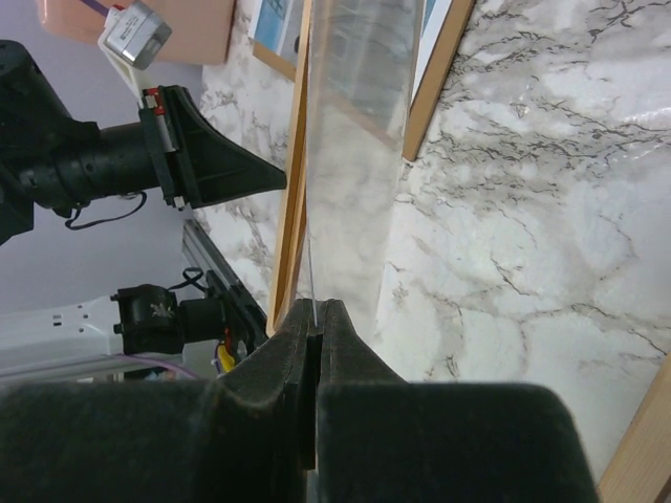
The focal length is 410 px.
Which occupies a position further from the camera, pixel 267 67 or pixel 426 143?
pixel 267 67

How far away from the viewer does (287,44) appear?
0.410 meters

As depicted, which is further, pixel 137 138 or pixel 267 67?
pixel 267 67

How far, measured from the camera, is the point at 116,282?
810mm

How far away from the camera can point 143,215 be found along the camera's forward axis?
2.581ft

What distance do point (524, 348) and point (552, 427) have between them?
0.201 meters

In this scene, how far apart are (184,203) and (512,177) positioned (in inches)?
10.03

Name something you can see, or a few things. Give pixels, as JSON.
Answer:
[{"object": "clear glazing pane", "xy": [362, 157]}]

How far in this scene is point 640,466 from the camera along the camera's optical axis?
170 millimetres

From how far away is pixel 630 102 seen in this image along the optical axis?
0.546 feet

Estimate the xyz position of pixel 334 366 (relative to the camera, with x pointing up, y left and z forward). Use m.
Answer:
(-0.023, 0.001, 0.084)

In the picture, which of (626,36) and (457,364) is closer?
(626,36)

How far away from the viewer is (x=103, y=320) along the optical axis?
19.81 inches

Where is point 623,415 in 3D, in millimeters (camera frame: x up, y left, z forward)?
(-69, -122, 174)

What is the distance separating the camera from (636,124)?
16.5 cm

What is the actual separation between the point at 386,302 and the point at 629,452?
16.6cm

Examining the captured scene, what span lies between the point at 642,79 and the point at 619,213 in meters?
0.054

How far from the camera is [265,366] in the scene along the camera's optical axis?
0.085 meters
